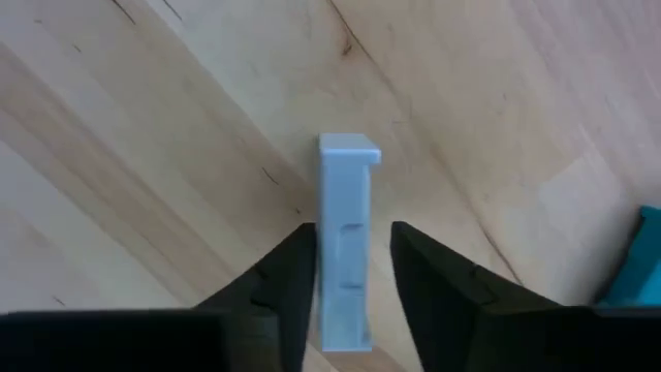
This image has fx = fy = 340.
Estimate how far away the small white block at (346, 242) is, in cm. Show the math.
Physical size ≈ 1.5 cm
Edge pixels: (318, 242), (368, 243)
Size in pixels = √((368 - 318)² + (243 - 242)²) = 50 px
Depth = focal length · physical size / size in pixels = 340 · 1.5 / 50 = 10.2 cm
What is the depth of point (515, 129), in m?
0.123
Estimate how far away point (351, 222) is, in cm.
9.6
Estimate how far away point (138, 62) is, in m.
0.114
